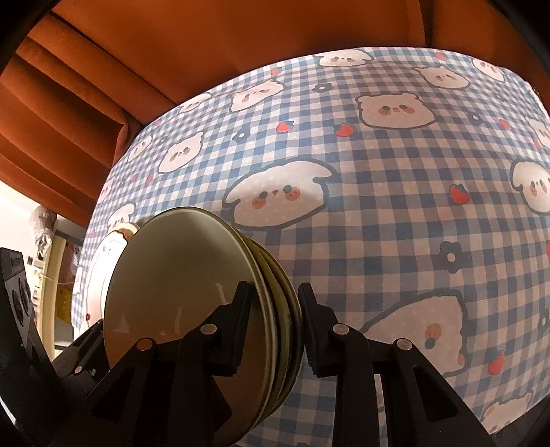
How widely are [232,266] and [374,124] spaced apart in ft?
0.71

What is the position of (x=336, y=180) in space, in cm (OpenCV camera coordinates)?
(6.0, -5.4, 19.2)

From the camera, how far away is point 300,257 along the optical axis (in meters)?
0.18

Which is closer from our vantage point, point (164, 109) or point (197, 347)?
point (197, 347)

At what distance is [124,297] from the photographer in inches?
4.59

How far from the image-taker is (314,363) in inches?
2.53

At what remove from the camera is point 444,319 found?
0.11 meters

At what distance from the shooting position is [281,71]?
31.5 cm

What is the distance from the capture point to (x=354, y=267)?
159mm

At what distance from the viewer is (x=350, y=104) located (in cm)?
22.2

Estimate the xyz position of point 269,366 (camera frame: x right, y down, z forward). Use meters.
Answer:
(-0.001, 0.048, 0.067)

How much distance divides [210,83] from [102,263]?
0.43m

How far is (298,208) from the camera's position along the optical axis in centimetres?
19.7

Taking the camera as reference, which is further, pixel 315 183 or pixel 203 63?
pixel 203 63

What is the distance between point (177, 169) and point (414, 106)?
35.7cm

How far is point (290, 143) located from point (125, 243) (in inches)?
8.94

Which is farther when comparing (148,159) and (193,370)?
(148,159)

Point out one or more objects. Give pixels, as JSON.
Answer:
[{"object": "orange curtain", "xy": [103, 69]}]
